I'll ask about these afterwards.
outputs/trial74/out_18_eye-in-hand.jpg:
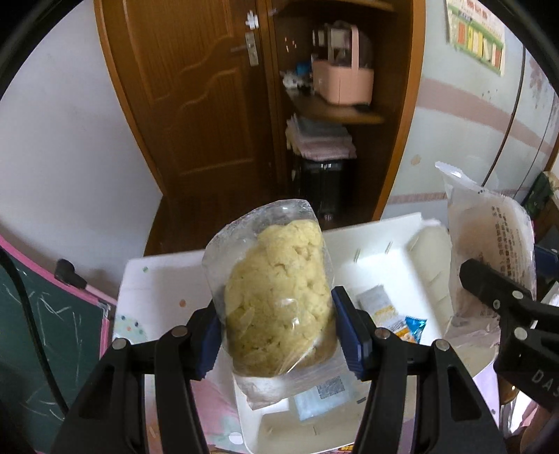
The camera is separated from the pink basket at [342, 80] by 561 mm.
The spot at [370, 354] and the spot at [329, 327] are 30 mm apart.
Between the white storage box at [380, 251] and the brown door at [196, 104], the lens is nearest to the white storage box.
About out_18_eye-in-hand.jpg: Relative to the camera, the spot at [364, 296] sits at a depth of 273 mm.
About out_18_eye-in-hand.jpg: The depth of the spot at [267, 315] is 87 mm.
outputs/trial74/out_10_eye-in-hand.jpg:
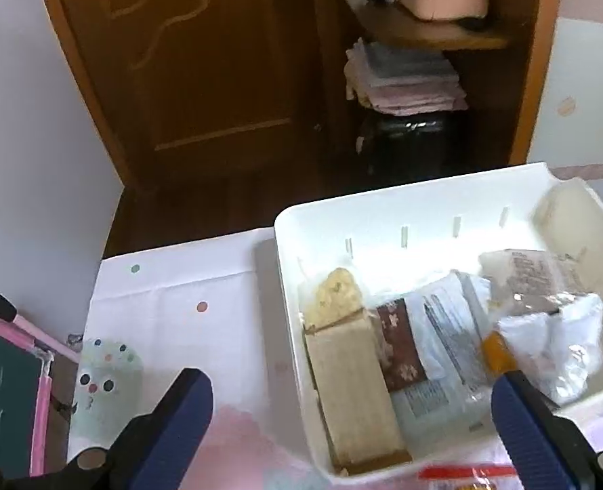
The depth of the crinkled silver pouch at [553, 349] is 256 mm.
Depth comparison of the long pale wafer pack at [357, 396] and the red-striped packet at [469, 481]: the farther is the long pale wafer pack.
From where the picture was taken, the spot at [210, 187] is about 1606 mm away.
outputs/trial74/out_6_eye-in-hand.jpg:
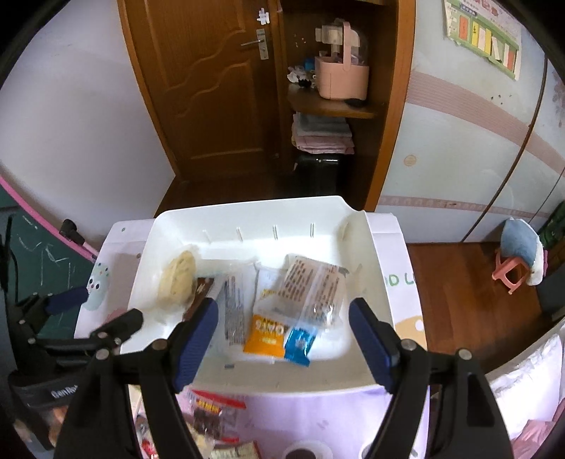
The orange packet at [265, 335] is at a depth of 243 mm.
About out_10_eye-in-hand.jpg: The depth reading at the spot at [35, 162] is 1021 mm.
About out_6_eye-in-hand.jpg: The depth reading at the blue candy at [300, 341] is 250 mm.
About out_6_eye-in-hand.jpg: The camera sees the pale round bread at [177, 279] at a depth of 270 mm.
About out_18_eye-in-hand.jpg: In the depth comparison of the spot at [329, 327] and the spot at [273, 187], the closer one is the spot at [329, 327].
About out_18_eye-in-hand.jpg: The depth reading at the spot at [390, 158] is 647 mm.
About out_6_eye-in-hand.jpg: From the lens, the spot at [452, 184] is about 709 mm away.
